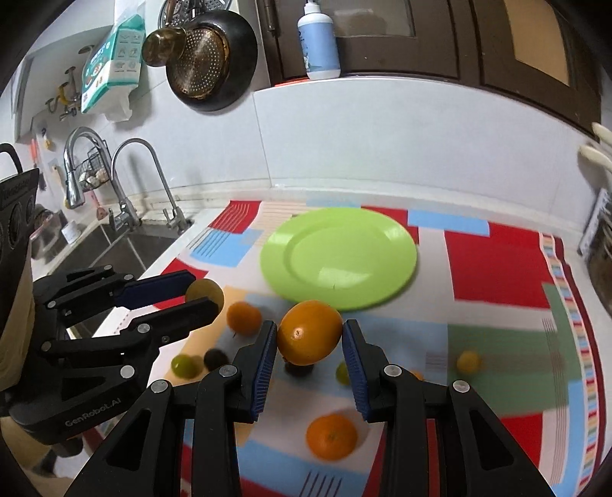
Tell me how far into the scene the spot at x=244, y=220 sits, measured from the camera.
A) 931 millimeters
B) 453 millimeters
B)
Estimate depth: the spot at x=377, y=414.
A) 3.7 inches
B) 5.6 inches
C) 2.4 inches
C)
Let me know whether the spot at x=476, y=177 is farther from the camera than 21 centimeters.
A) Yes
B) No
A)
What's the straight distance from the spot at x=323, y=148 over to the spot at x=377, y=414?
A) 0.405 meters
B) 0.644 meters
A)
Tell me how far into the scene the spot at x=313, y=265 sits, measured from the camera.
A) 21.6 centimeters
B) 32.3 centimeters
B)
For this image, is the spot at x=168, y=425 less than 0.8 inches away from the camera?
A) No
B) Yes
A)
